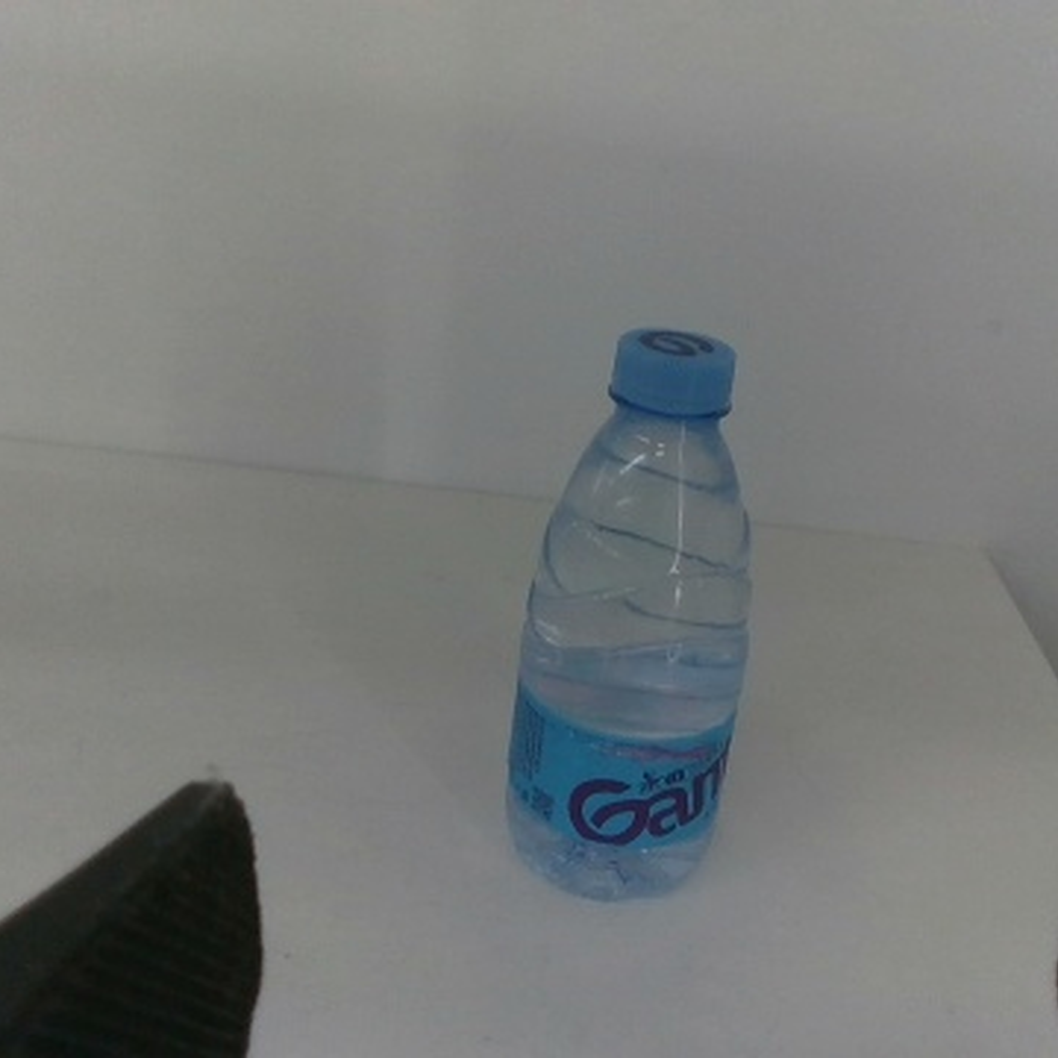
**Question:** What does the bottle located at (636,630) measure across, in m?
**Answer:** Something like 0.061 m.

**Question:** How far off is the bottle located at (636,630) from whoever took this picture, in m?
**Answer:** That's 0.354 m.

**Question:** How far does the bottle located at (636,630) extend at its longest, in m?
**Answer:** Looks like 0.164 m.

